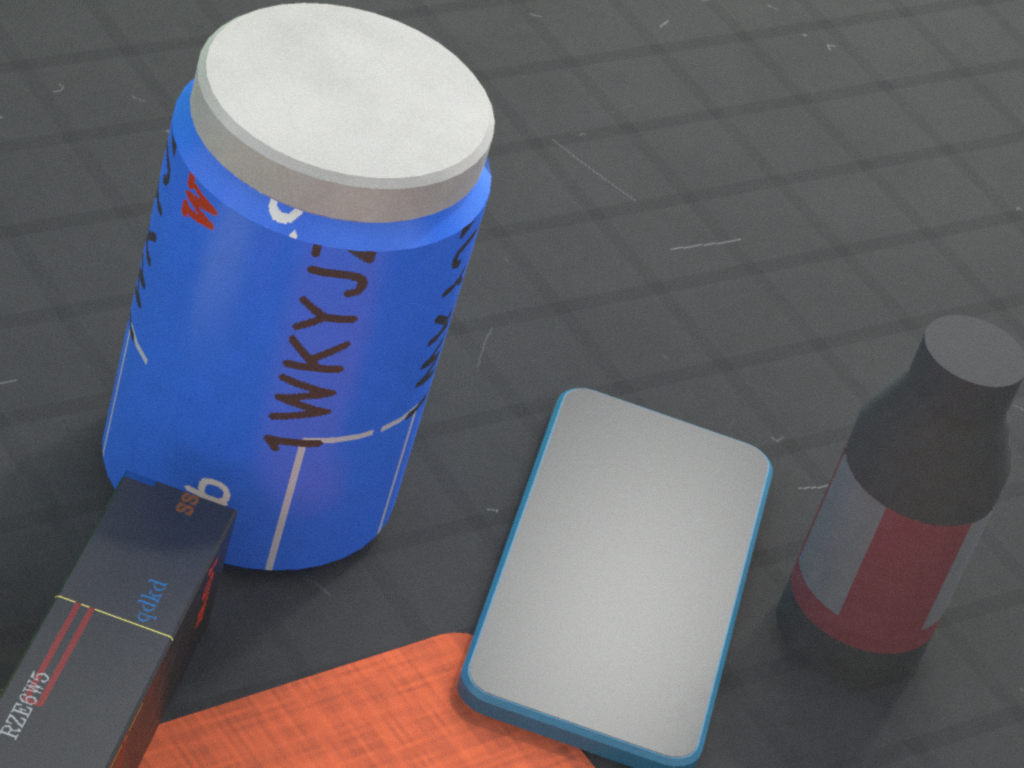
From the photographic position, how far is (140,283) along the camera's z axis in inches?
33.16

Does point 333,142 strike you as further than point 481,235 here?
No

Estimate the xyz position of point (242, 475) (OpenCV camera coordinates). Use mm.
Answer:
(-74, 25, 841)

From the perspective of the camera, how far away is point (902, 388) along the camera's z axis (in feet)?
2.797

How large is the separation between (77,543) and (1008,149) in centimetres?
43.6

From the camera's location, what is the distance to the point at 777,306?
1.029 metres

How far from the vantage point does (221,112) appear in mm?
789

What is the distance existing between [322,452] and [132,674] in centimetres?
10.0

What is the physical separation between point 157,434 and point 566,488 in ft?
0.449

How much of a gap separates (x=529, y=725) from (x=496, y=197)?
0.813ft

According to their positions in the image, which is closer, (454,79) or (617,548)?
(454,79)

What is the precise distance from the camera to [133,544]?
800 millimetres

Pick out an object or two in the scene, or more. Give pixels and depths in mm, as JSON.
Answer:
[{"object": "phone", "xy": [619, 583], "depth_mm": 893}]

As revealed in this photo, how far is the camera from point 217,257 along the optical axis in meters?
0.802

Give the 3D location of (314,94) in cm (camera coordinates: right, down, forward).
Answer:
(-5.2, -7.6, 80.4)

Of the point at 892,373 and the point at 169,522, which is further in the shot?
the point at 892,373

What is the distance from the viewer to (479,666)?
0.853 m

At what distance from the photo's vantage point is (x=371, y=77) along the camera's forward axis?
2.678 ft
